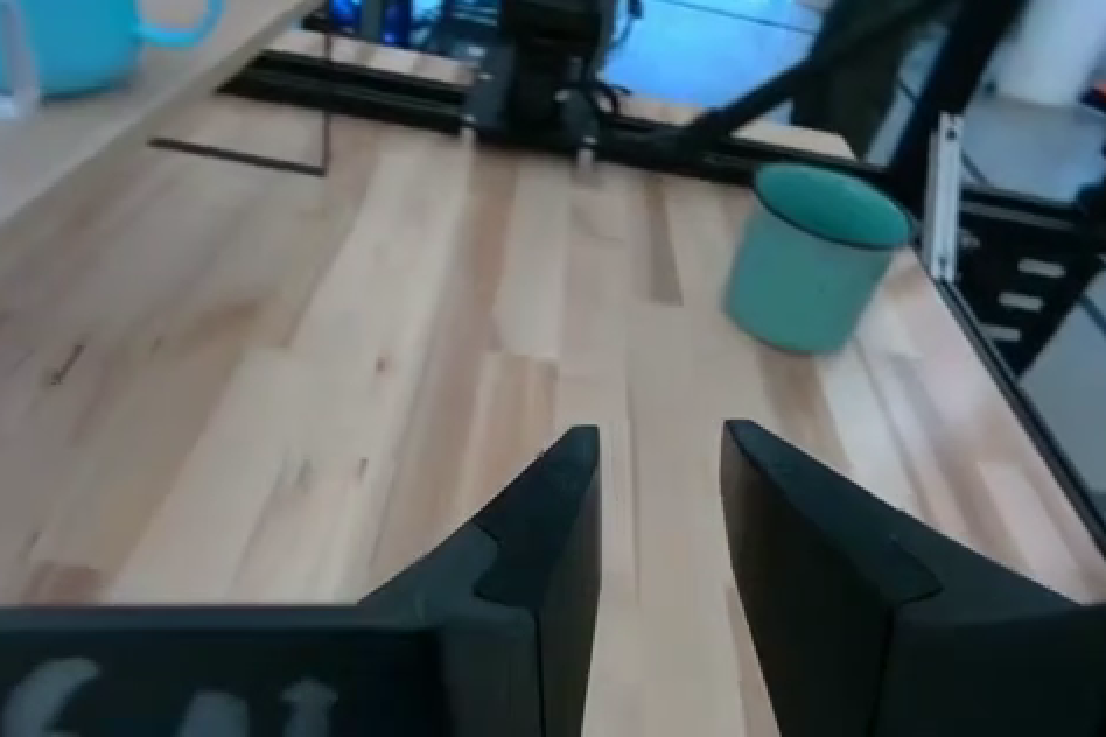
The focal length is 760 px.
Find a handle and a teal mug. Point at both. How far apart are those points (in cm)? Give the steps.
Handle: pixel (178, 38), depth ≈ 32.1 cm
Teal mug: pixel (822, 295), depth ≈ 48.9 cm
Difference across the image ≈ 34.3 cm
Depth difference = 48.9 - 32.1 = 16.8 cm
Distance = sqrt(difference across the image^2 + depth difference^2) = sqrt(34.3^2 + 16.8^2) = 38.2 cm
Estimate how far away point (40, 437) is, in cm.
34.8
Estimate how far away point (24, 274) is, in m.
0.43
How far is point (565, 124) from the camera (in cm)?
68.9
